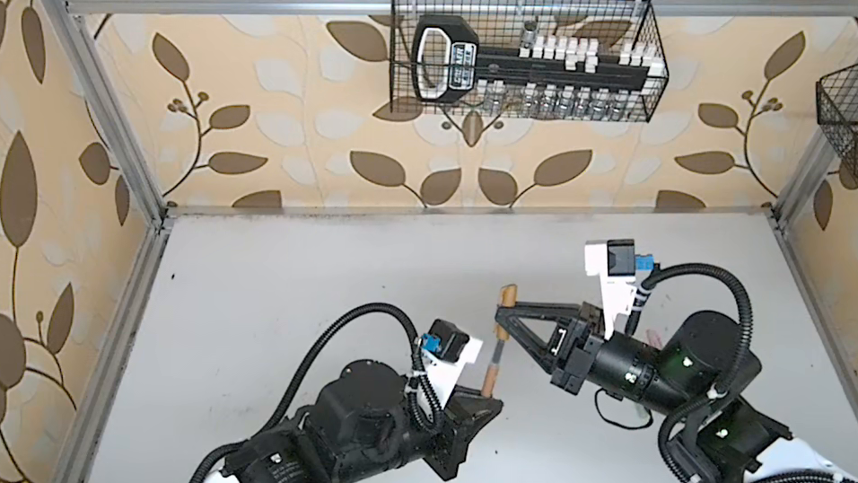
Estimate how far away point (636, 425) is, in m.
0.670
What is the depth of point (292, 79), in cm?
104.5
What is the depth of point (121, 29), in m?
0.996
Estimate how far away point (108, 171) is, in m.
1.127
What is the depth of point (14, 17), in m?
0.876
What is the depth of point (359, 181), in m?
1.212
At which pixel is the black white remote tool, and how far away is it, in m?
(449, 64), 0.853 m
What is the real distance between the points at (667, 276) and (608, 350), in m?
0.087
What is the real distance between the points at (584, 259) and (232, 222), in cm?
79.1
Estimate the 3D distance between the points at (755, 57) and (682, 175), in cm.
23.4
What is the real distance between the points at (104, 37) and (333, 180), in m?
0.422
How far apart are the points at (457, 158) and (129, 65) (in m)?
0.551
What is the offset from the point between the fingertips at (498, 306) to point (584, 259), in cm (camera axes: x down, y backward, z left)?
-4.6, 4.8, -7.5
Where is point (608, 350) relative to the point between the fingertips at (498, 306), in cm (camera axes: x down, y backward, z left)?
3.9, 4.6, -9.8
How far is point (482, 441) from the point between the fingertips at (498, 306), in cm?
14.5
